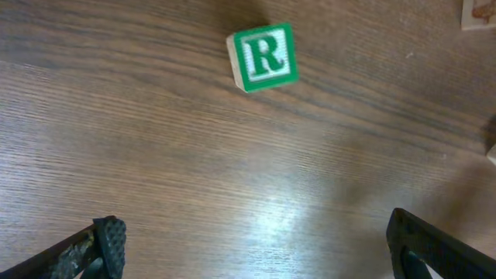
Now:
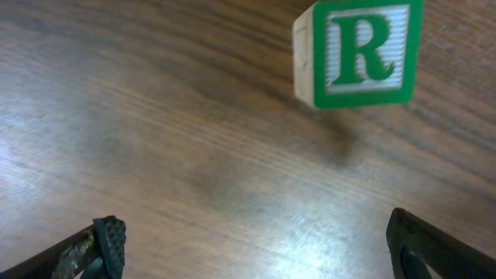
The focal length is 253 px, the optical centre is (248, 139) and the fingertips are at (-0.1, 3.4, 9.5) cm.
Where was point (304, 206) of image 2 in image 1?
[257, 159]
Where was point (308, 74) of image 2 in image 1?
[239, 72]
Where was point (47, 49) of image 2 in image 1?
[59, 79]
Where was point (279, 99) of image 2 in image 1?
[226, 89]
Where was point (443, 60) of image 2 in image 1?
[322, 51]
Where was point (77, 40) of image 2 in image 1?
[80, 70]
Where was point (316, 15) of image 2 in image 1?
[235, 40]
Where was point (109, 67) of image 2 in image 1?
[107, 86]
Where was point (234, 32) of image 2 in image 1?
[189, 50]
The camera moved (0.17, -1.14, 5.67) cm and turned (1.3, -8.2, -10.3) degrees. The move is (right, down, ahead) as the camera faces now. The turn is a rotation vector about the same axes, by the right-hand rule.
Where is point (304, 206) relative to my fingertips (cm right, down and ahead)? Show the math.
In image 1: (257, 159)
Lens distortion: small
Corrected for the turn = (257, 159) rotated by (-1.3, 8.2, 10.3) degrees = (289, 170)
Parallax in y = 170 - 206 = -36 px
Pixels from centre = 170 - 139 = 31 px
Depth = (focal length * move down - pixels from centre * move ahead) / parallax = (253 * (-1.14) - 31 * 5.67) / (-36) = (-288.42 - 175.77) / (-36) = -464.19 / (-36) = 12.9 cm
Right of the camera = (x - centre x) * depth / focal length = (304 - 248) * 12.9 / 253 = 2.9 cm
Down from the camera = (y - centre y) * depth / focal length = (206 - 139) * 12.9 / 253 = 3.4 cm
Offset = (right, down, depth) - fingertips = (2.9, 3.4, 12.9) - (-0.1, 3.4, 9.5) = (3.0, 0.0, 3.4) cm
Between the fingers? no
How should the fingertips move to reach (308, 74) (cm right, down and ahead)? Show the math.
In image 1: (239, 72)
Lens distortion: small
Corrected for the turn = (239, 72) rotated by (-1.3, 8.2, 10.3) degrees = (287, 80)
Parallax in x = 287 - 308 = -21 px
Pixels from centre = 287 - 248 = 39 px
Depth = (focal length * move right - pixels from centre * move ahead) / parallax = (253 * 0.17 - 39 * 5.67) / (-21) = (43.01 - 221.13) / (-21) = -178.12 / (-21) = 8.5 cm
Right of the camera = (x - centre x) * depth / focal length = (308 - 248) * 8.5 / 253 = 2.0 cm
Down from the camera = (y - centre y) * depth / focal length = (74 - 139) * 8.5 / 253 = -2.2 cm
Offset = (right, down, depth) - fingertips = (2.0, -2.2, 8.5) - (-0.1, 3.4, 9.5) = (2.1, -5.6, -1.0) cm
Between the fingers? no
